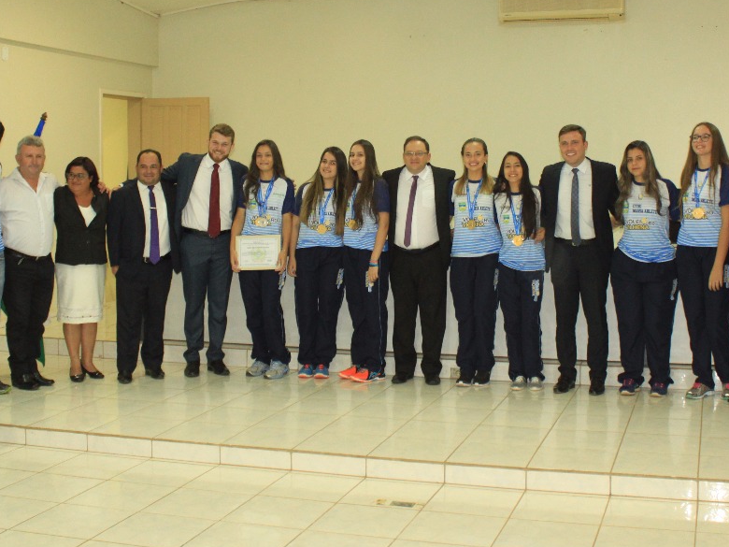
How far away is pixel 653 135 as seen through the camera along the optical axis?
8.78 metres

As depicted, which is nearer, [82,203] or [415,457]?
[415,457]

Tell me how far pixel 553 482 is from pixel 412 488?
652mm

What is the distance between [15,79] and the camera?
849 cm

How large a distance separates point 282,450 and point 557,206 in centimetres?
225

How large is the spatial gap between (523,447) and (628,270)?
4.75 feet

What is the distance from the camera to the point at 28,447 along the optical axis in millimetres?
5086

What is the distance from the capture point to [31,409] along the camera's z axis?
5.55 m

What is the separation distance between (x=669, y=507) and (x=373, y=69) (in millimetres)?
6698

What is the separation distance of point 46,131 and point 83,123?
24.2 inches

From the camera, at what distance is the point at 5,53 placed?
8.34m

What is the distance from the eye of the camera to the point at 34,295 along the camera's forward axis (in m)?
5.99

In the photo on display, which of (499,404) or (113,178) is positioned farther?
(113,178)

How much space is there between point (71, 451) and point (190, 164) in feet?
6.74

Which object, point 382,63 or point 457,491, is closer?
point 457,491

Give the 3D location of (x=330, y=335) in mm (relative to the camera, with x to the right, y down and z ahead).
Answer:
(-230, 419, 6260)

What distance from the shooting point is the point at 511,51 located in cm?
915

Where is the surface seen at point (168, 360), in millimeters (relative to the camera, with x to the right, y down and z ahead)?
(-1472, 652, 6981)

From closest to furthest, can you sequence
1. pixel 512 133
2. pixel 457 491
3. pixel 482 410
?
pixel 457 491 < pixel 482 410 < pixel 512 133

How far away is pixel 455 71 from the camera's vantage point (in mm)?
9391

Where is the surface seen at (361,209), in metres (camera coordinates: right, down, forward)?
(-0.02, -0.41, 5.90)

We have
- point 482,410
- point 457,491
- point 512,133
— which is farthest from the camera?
point 512,133

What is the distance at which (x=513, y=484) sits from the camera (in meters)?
4.24
